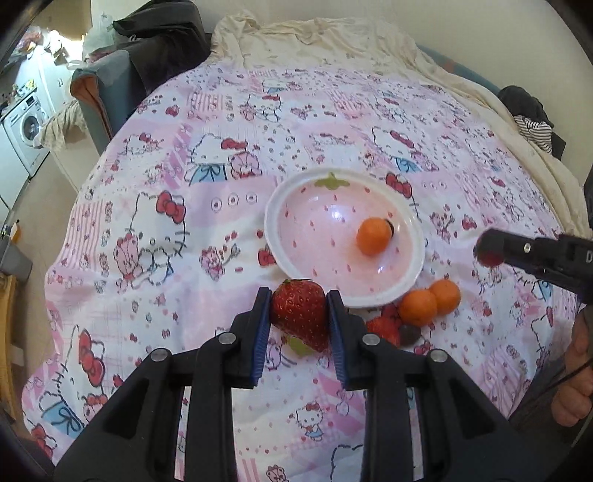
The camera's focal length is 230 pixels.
[request] Find the depth of pixel (385, 279). In inches, please.
[reply] 10 inches
[request] Please report the distance between the lens and pixel (216, 320). In inches, please.
[reply] 7 inches
[request] How far does the camera sit from pixel (344, 136) in inches?
[reply] 15 inches
[request] Distance of pixel (418, 326) from the lens in inches?
[reply] 8 inches
